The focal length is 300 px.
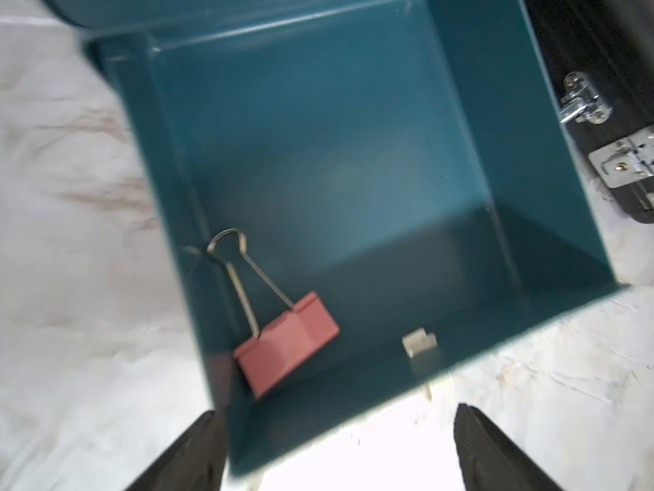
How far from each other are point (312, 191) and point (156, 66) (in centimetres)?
10.6

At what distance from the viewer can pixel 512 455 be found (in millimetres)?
66

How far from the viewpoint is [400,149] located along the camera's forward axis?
186 millimetres

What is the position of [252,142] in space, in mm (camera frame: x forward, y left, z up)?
(174, 42, 55)

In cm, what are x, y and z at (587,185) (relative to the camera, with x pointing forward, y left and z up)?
(20.3, -18.5, 3.9)

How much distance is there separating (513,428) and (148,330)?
0.727 ft

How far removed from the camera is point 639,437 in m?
0.185

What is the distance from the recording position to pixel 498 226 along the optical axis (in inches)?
7.34

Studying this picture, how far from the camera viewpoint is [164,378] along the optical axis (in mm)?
160

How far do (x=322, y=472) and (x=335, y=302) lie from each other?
88mm

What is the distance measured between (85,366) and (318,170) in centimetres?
15.6

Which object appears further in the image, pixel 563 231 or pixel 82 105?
pixel 82 105

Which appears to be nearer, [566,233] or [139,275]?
[566,233]

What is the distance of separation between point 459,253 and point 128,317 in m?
0.193

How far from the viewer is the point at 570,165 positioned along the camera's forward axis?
132mm

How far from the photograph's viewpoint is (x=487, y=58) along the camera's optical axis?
6.19 inches

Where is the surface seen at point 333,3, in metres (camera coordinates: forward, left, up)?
(0.183, -0.004, 0.135)

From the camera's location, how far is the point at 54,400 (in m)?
0.154

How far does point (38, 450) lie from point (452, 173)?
0.264 m

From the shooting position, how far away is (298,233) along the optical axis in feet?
0.569
